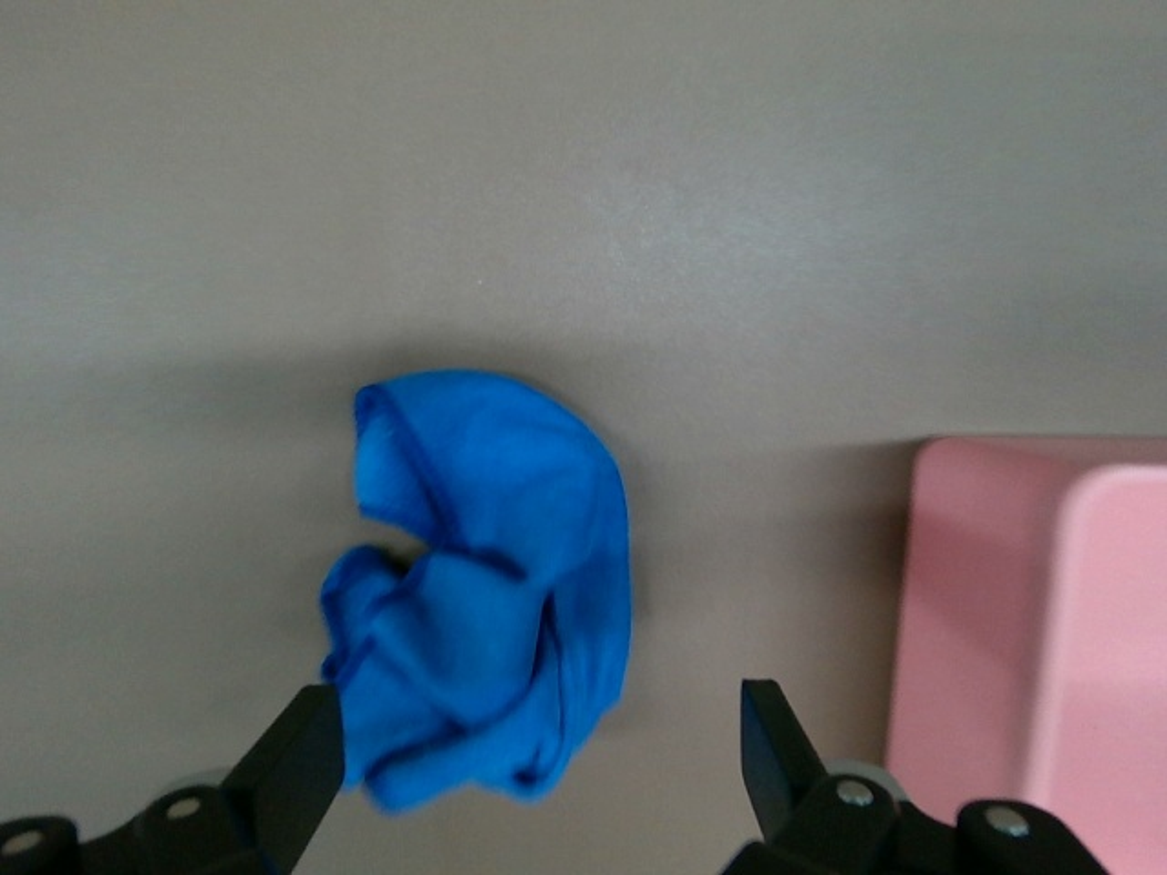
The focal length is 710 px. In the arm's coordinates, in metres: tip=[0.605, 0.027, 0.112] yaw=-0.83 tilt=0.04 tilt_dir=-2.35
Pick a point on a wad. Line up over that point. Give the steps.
Wad: pixel (485, 595)
Going straight down, the gripper lands at: (554, 576)
Error right in the image ~ -0.024 m
Error up in the image ~ -0.005 m
Image right, in the arm's axes = (cos(yaw), sin(yaw)) = (cos(-0.83), sin(-0.83)) = (0.675, -0.738)
Image up, in the arm's axes = (-sin(yaw), cos(yaw)) = (0.738, 0.675)
Move = error right * image right + error up * image up = -0.024 * (0.675, -0.738) + (-0.005) * (0.738, 0.675) = (-0.020, 0.014) m
Target = tip + move = (0.605, 0.027) + (-0.020, 0.014) = (0.585, 0.041) m
Length of the move = sqrt((-0.020)**2 + 0.014**2) = 0.024 m
Already lined up (within 0.02 m)? 0.024 >= 0.02, so no
